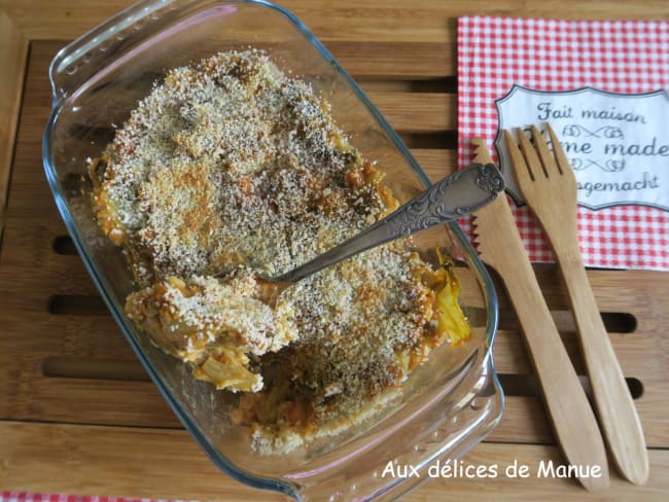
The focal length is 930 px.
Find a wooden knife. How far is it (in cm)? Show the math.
Position in the image: (540, 339)
Edge pixels: (472, 142), (599, 488)
Span in pixels = √((599 - 472)² + (488 - 142)²) = 369 px
True span ≈ 16.9 cm
Distance from the camera = focal length × true span / span in pixels = 930 × 16.9 / 369 = 42.6 cm
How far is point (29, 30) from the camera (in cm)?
47.4
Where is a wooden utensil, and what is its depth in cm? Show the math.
Position in the image: (594, 337)
Edge pixels: (532, 128), (640, 482)
Span in pixels = √((640 - 532)² + (482 - 128)²) = 370 px
True span ≈ 17.3 cm
Distance from the camera = focal length × true span / span in pixels = 930 × 17.3 / 370 = 43.5 cm
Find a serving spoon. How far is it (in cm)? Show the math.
Position in the image: (402, 221)
Edge pixels: (262, 291), (499, 174)
Span in pixels = √((499 - 262)² + (291 - 174)²) = 264 px
True span ≈ 10.3 cm
Distance from the camera = focal length × true span / span in pixels = 930 × 10.3 / 264 = 36.3 cm
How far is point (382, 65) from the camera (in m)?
0.468
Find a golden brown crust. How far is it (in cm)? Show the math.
Position in the image: (266, 217)
Edge pixels: (161, 84), (371, 411)
Span in pixels = √((371 - 161)² + (411 - 84)²) = 389 px
True span ≈ 16.7 cm
Distance from the camera = focal length × true span / span in pixels = 930 × 16.7 / 389 = 39.9 cm
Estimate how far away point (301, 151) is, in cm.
41.6
